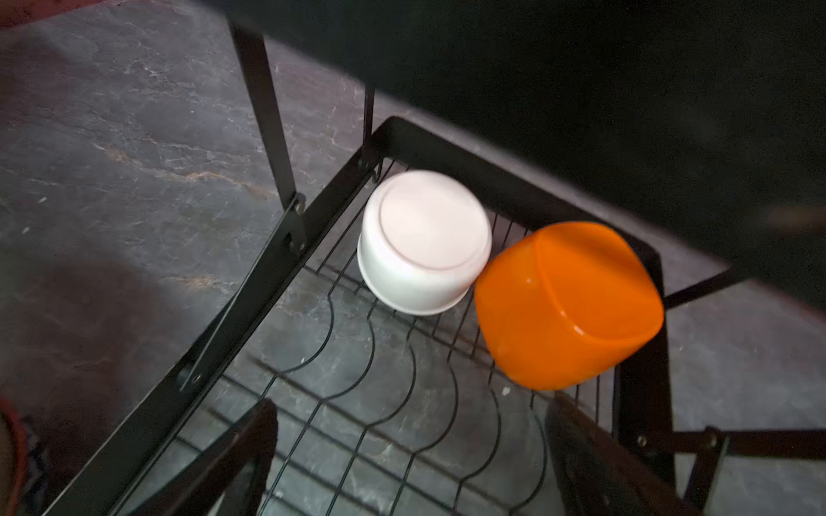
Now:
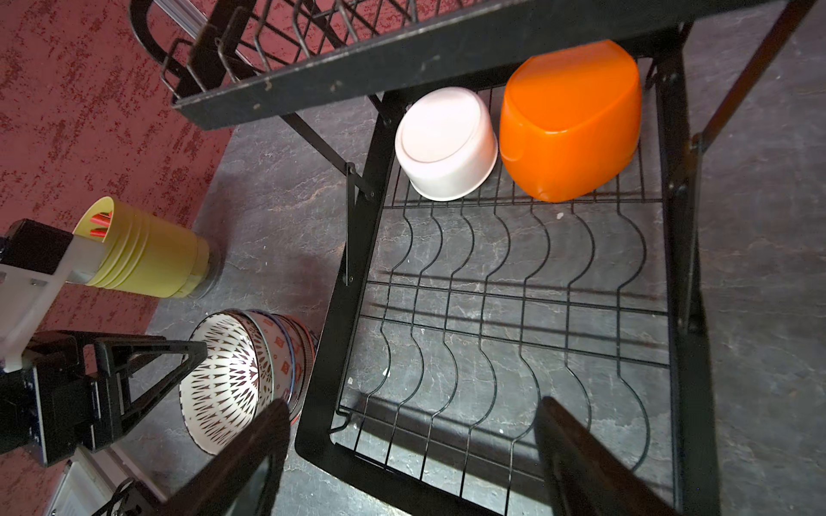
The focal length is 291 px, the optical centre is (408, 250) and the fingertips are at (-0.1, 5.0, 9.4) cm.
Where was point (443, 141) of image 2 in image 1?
[434, 245]
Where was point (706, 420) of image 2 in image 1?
out of view
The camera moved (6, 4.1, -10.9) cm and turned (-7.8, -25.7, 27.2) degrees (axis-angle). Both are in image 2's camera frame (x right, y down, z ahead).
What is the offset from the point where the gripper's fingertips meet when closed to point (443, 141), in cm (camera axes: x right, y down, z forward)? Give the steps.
Match in image 1: (434, 245)
Lens distortion: small
Corrected for the turn = (434, 245) rotated by (7.8, 25.7, -27.2) degrees = (561, 154)
Parallax in x = 561 - 443 = 118 px
Pixels from centre = 561 - 408 = 153 px
Depth = (focal length * move right - pixels from centre * move ahead) / parallax = (291 * 6 - 153 * (-10.9)) / 118 = (1746 - (-1667.7)) / 118 = 3413.7 / 118 = 28.9 cm
Right of the camera ≈ 3.6 cm
Down from the camera ≈ -10.2 cm
From the fingertips = (right, down, depth) - fingertips = (3.6, -10.2, 28.9) - (-0.1, 5.0, 9.4) = (3.7, -15.2, 19.5) cm
Would the fingertips close on that exact spot? no
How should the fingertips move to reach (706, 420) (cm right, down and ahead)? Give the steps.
Match in image 1: out of view, so can't triangulate
Estimated depth ≈ 17.0 cm
Right of the camera ≈ 17.5 cm
Down from the camera ≈ 9.3 cm
From the fingertips = (right, down, depth) - fingertips = (17.5, 9.3, 17.0) - (-0.1, 5.0, 9.4) = (17.6, 4.3, 7.6) cm
Would the fingertips close on that exact spot? no
